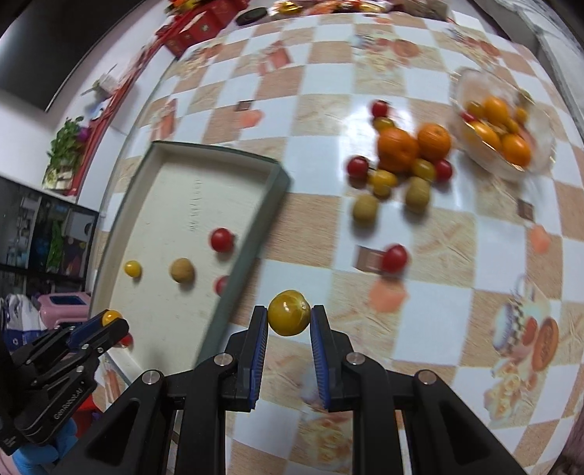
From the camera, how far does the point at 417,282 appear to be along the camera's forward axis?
0.17 metres

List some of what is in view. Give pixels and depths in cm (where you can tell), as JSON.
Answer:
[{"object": "glass bowl", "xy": [536, 158]}, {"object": "checkered table", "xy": [430, 291], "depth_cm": 16.9}]

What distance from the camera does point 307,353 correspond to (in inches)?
7.37

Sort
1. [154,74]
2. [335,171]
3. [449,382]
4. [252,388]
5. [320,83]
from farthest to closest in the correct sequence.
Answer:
1. [154,74]
2. [320,83]
3. [335,171]
4. [449,382]
5. [252,388]

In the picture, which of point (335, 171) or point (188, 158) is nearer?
point (335, 171)

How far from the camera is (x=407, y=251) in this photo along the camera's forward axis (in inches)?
7.19

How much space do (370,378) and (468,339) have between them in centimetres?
15.7

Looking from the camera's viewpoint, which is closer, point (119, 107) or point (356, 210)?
point (356, 210)

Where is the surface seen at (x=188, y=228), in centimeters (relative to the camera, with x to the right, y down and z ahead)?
(-11.5, -1.1, 25.1)

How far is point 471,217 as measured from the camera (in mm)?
170

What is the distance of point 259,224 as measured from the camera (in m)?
0.20

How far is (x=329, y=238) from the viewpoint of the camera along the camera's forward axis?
0.21 metres

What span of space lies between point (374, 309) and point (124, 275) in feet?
1.03

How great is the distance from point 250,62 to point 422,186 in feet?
1.07

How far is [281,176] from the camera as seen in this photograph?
0.685 feet

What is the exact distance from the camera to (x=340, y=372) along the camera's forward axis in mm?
66

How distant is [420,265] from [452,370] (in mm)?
97

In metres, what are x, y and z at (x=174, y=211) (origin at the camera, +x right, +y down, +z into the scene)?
(-0.141, -0.033, 0.265)
